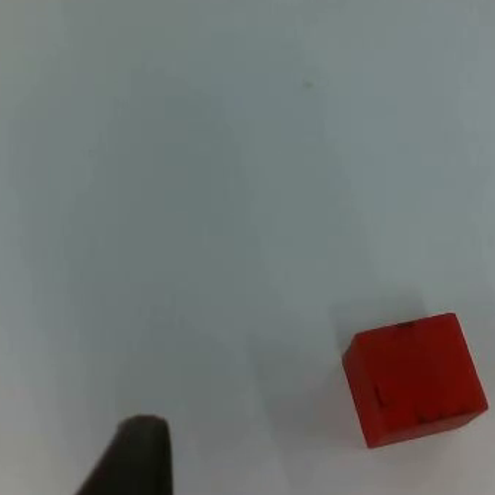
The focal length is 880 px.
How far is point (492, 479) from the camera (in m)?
0.444
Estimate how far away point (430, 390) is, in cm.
41.2
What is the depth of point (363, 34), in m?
0.550
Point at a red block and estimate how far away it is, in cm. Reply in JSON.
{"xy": [415, 380], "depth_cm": 41.4}
